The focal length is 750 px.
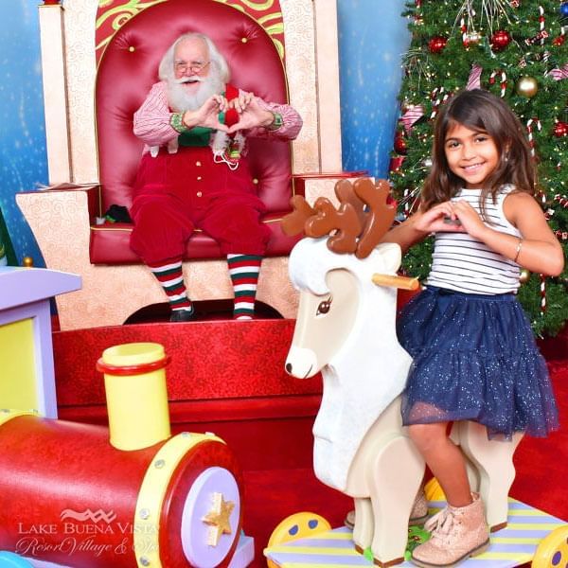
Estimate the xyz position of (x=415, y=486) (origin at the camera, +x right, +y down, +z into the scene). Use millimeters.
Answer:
(256, 394, 1467)

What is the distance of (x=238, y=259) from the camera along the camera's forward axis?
2.41m

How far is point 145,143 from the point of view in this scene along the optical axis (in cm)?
292

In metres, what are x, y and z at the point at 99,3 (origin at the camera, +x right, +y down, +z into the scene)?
(-0.74, -1.13, 3.02)

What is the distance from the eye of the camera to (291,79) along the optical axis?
3104mm

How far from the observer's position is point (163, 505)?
1283 mm

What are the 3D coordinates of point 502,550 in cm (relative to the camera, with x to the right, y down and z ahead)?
(43, 53, 149)

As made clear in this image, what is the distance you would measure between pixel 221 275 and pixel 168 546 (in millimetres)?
1307

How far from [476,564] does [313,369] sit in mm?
500

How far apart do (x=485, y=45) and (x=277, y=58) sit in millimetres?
815

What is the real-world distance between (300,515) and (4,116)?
257 cm

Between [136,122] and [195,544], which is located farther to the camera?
[136,122]

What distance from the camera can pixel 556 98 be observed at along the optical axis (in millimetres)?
2865

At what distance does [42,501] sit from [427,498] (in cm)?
85

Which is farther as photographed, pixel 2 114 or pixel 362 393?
pixel 2 114

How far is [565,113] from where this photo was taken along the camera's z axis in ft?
9.65

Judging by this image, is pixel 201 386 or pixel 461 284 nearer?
pixel 461 284

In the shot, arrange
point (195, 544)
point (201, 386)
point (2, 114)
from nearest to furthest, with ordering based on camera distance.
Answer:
1. point (195, 544)
2. point (201, 386)
3. point (2, 114)

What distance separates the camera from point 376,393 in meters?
1.41

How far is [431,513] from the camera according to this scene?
5.41 ft

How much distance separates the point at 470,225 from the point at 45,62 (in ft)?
7.09

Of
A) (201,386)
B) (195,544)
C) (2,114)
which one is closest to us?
(195,544)

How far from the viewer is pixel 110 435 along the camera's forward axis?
1432 millimetres
